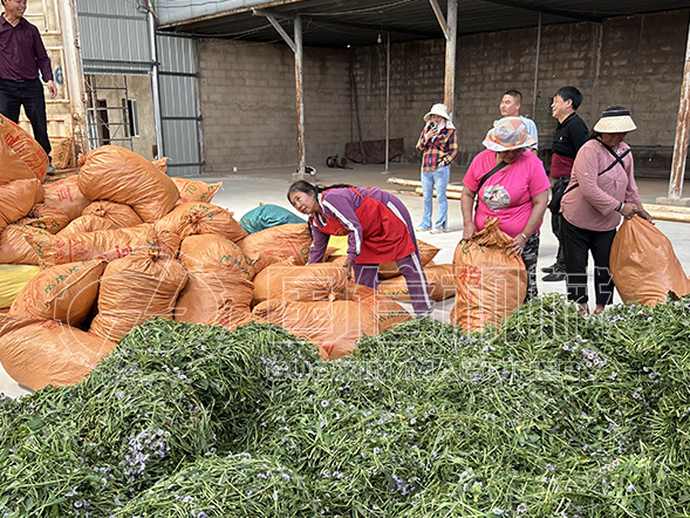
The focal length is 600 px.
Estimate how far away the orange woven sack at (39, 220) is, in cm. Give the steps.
Edges: (15, 223), (69, 219)
True size ≈ 36.7 cm
Size in the image = sqrt((69 - 15)^2 + (223 - 219)^2) = 54 px
Depth = focal length * true size / size in the image = 600 * 36.7 / 54 = 407.8 cm
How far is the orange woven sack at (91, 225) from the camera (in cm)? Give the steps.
Edges: (59, 231), (117, 227)
True size ≈ 39.2 cm
Size in the image = sqrt((117 - 59)^2 + (231 - 227)^2) = 58 px
Depth = focal length * true size / size in the image = 600 * 39.2 / 58 = 405.5 cm
